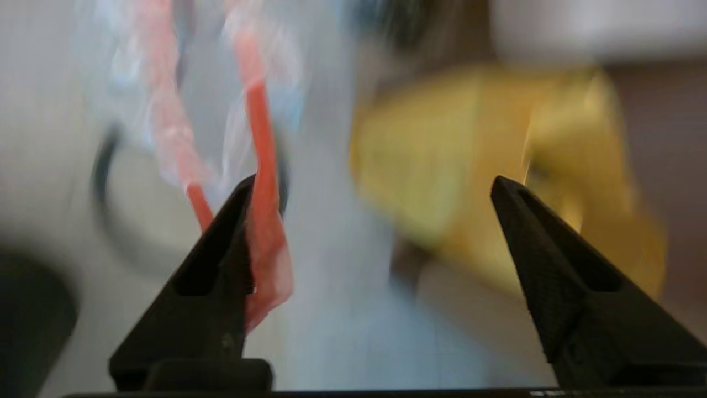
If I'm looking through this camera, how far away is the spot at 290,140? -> approx. 55.9 cm
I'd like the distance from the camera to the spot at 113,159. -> approx. 46.7 cm
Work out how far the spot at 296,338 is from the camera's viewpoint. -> approx. 60.8 cm
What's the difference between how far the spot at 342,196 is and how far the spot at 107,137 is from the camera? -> approx. 14.9 cm
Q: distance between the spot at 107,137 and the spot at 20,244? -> approx. 16.8 cm
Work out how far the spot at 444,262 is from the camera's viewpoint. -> approx. 55.0 cm
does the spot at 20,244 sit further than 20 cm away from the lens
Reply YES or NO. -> YES
